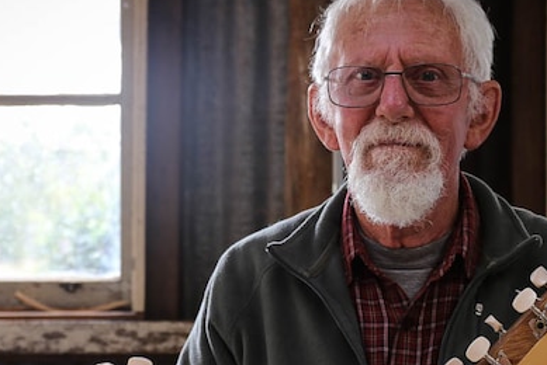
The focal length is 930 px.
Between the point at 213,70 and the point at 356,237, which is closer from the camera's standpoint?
the point at 356,237

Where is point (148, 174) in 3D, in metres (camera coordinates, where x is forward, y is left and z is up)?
(3.59, 0.47, 0.03)

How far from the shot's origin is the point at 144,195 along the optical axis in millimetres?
3563

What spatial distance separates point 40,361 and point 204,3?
1485 millimetres

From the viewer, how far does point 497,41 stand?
353 cm

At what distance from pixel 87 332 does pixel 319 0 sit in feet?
4.86

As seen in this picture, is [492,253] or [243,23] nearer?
[492,253]

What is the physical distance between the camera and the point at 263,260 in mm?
1810

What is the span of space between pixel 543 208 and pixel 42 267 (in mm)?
1947

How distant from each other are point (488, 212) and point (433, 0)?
1.32ft

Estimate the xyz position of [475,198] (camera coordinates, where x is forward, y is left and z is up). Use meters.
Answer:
(1.79, -0.39, -0.03)

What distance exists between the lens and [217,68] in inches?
142

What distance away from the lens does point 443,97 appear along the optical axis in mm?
1692

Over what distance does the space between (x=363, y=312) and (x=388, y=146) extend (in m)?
0.31

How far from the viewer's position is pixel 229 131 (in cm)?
360

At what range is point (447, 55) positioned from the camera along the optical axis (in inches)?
66.9

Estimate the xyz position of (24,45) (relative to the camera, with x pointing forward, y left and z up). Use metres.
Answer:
(3.78, 0.96, 0.53)

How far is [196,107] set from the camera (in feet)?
11.9

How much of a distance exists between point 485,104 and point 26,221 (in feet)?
7.80

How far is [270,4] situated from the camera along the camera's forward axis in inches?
142

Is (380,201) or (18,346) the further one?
(18,346)
